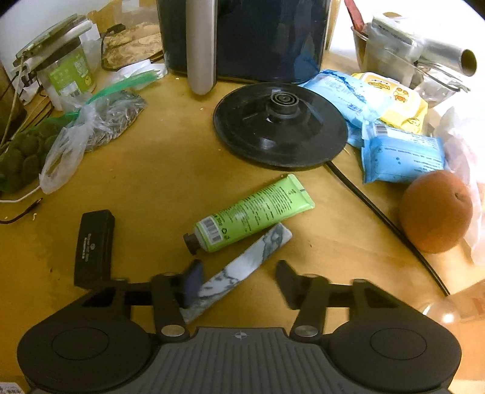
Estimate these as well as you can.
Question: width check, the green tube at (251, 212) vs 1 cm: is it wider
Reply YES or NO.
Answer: YES

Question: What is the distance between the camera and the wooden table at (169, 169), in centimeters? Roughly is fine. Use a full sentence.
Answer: In camera coordinates, the wooden table has a depth of 22 cm.

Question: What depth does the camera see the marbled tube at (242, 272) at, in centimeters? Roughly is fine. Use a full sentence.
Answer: The distance between the lens and the marbled tube at (242, 272) is 16 cm.

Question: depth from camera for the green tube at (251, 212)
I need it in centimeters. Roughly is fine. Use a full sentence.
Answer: The green tube at (251, 212) lies at roughly 17 cm from the camera.

